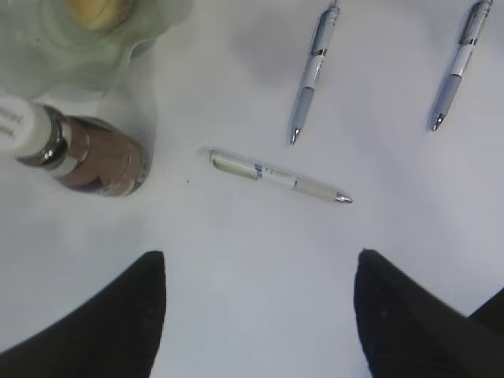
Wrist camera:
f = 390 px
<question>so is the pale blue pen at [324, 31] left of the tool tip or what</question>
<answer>No</answer>
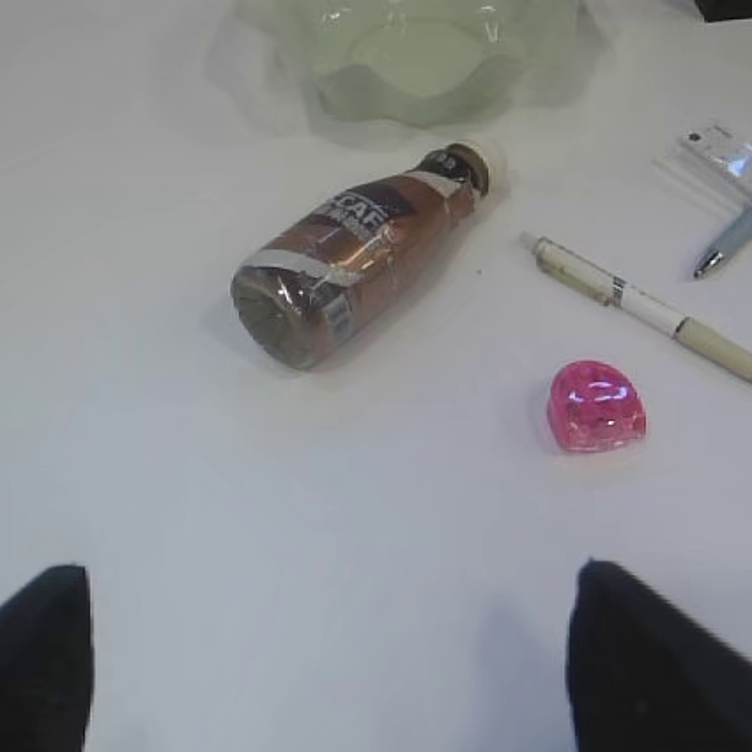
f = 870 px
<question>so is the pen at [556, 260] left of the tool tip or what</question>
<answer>No</answer>
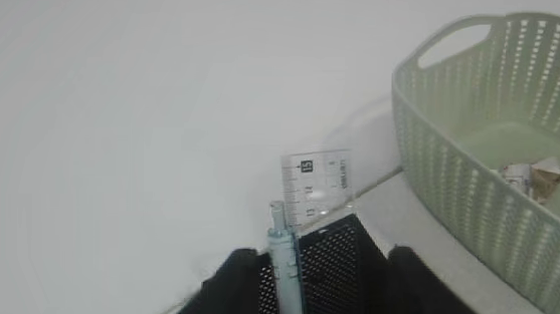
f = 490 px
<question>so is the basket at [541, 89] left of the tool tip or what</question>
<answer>No</answer>
